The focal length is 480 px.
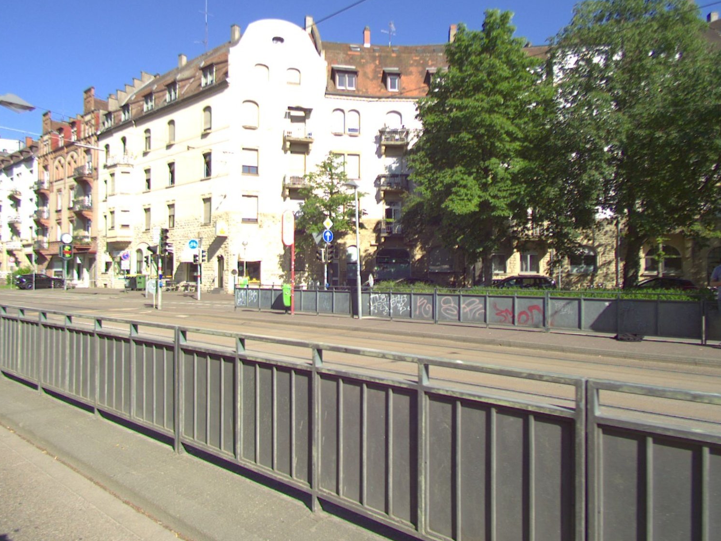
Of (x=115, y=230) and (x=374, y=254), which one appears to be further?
(x=115, y=230)

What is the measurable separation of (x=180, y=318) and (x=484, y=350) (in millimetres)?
11031

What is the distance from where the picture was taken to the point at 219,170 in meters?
35.0

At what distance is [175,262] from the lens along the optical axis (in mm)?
38236

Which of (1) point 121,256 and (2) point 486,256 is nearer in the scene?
(2) point 486,256

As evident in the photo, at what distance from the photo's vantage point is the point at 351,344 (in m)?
10.5

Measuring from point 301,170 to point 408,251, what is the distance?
33.6ft

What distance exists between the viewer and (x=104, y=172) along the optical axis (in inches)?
1804

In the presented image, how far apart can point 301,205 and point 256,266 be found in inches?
279

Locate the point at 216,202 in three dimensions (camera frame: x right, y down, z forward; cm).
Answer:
(-1079, -497, 3512)

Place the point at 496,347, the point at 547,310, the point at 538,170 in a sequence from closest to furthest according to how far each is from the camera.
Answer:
the point at 496,347, the point at 547,310, the point at 538,170

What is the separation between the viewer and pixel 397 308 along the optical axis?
13.8 meters

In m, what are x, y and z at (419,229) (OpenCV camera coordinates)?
(4.54, -3.07, 37.95)

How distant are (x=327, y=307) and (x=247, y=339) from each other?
445 centimetres

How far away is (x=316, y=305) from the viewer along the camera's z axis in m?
15.5

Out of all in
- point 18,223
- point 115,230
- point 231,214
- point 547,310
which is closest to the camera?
point 547,310

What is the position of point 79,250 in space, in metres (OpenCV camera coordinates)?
(-29.40, -2.04, 48.19)

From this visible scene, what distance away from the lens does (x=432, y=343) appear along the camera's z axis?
10.7 metres

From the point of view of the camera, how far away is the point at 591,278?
36.2 meters

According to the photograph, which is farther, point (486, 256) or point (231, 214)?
point (231, 214)

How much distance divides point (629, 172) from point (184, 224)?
30.6m

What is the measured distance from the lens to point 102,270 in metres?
46.0

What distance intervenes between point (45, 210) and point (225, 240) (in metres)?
35.8
